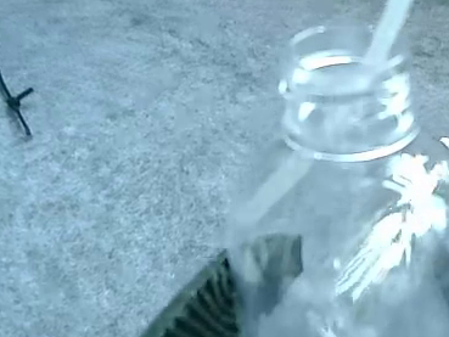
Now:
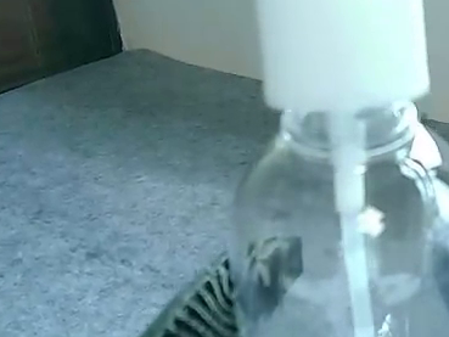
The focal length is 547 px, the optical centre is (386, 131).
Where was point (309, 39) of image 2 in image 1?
moved
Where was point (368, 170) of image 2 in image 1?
moved
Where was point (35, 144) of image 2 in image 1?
out of view
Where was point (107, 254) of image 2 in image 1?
[154, 22]
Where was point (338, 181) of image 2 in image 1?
moved
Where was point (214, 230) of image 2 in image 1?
[271, 9]
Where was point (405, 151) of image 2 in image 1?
moved
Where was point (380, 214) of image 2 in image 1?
moved
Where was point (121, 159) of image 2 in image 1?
out of view
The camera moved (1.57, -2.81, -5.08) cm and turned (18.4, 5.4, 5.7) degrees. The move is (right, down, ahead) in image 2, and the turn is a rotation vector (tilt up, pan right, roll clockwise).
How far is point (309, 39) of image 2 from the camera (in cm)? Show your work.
Match in image 1: it moved, so can't triangulate
Depth ≈ 7.1 cm
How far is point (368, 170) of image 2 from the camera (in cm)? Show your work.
Match in image 1: it moved, so can't triangulate
Depth ≈ 8.0 cm
